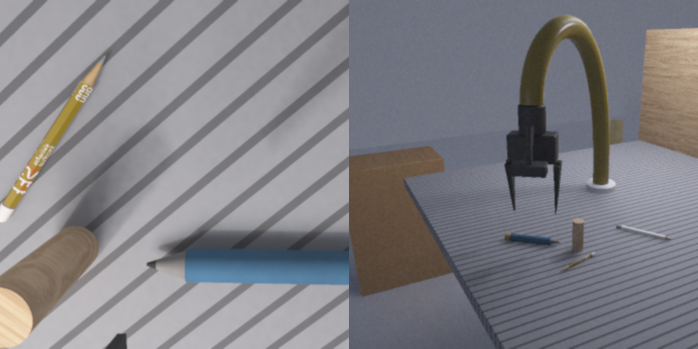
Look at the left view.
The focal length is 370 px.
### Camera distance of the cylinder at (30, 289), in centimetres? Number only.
15.3

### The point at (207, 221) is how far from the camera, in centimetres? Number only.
20.3

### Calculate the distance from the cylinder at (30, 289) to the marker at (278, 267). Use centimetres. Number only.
11.2

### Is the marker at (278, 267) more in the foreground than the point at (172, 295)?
Yes.

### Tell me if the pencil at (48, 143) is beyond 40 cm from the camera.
No.

